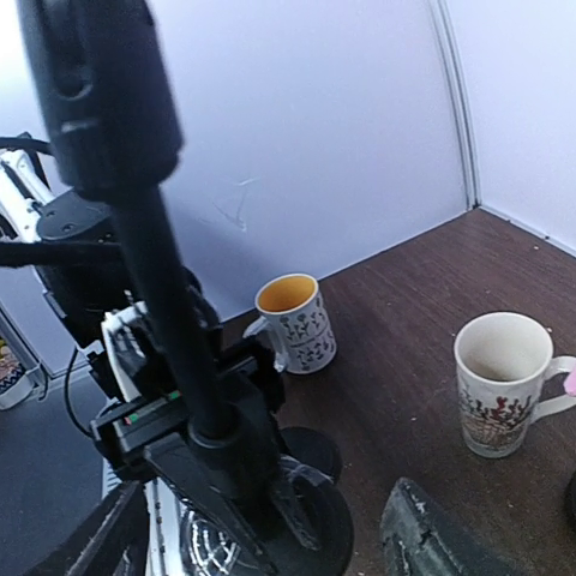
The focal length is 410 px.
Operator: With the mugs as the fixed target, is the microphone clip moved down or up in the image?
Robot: Down
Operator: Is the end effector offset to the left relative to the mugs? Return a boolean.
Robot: True
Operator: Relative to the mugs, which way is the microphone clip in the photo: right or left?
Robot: Left
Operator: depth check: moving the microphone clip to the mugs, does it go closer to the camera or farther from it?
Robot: Farther
